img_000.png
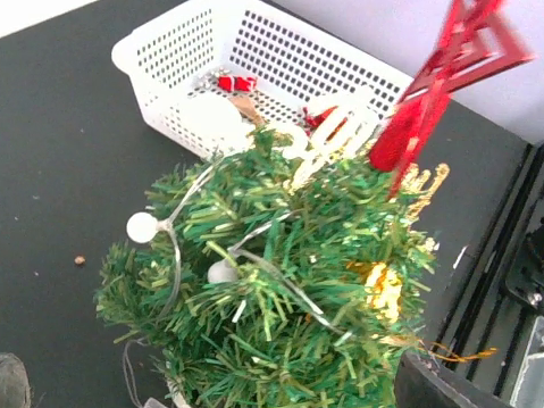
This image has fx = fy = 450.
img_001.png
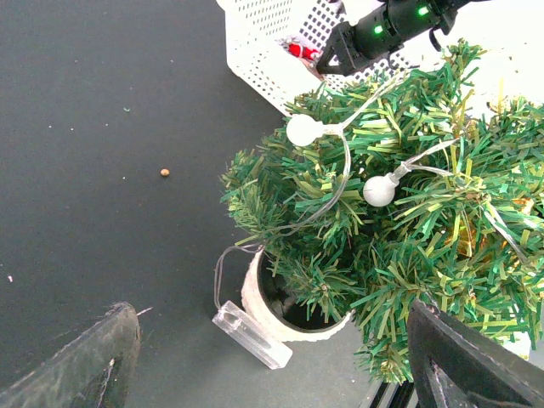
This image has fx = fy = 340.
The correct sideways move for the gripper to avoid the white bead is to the left.
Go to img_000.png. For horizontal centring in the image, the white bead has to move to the right.
